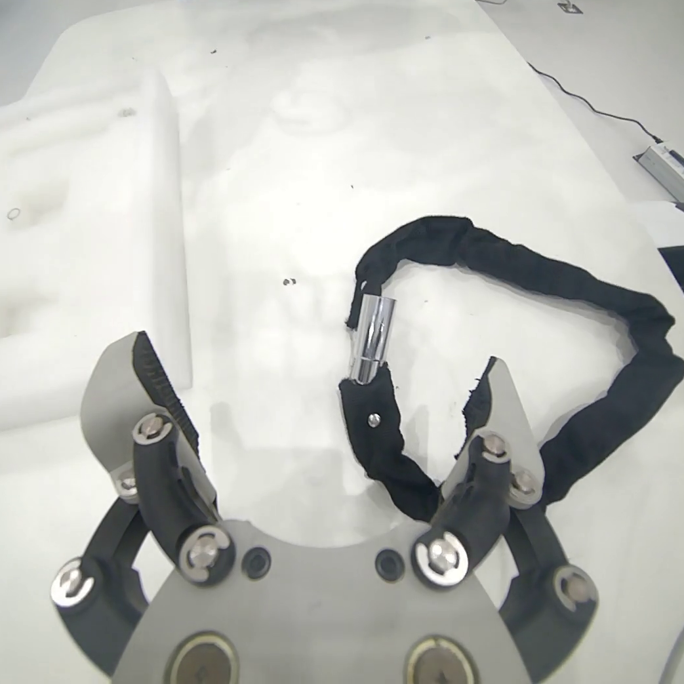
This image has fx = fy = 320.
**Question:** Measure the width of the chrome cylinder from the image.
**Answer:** 0.8 inches.

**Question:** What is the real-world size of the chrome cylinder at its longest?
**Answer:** 1.9 inches.

